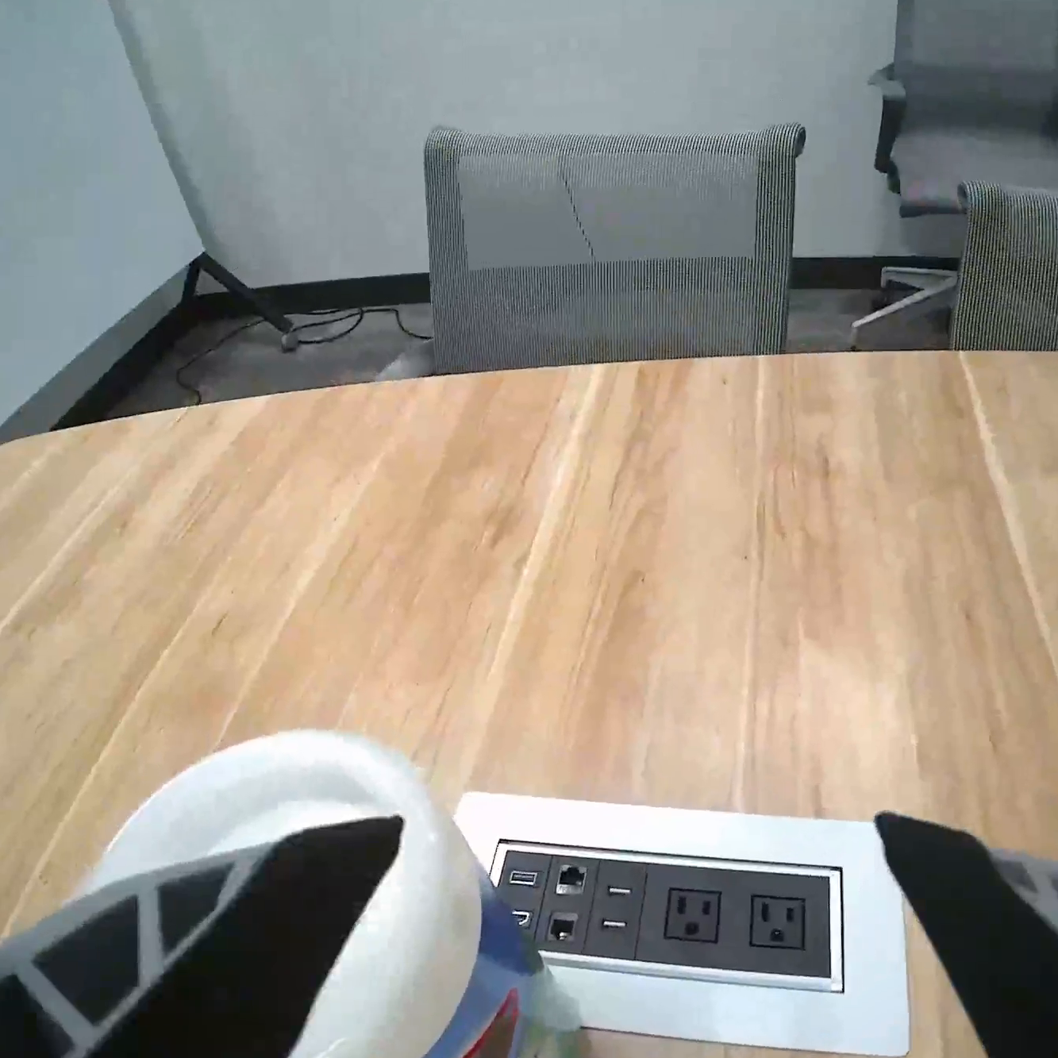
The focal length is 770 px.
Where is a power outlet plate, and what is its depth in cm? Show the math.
Location: (805, 964)
Edges: (674, 1037), (691, 810)
Size in pixels = sqrt((691 - 674)^2 + (1037 - 810)^2) = 228 px
Physical size ≈ 11.8 cm
Distance from the camera = focal length * physical size / size in pixels = 770 * 11.8 / 228 = 39.9 cm
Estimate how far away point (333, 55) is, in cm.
198.5
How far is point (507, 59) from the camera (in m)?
1.962
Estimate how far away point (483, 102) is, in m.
2.058
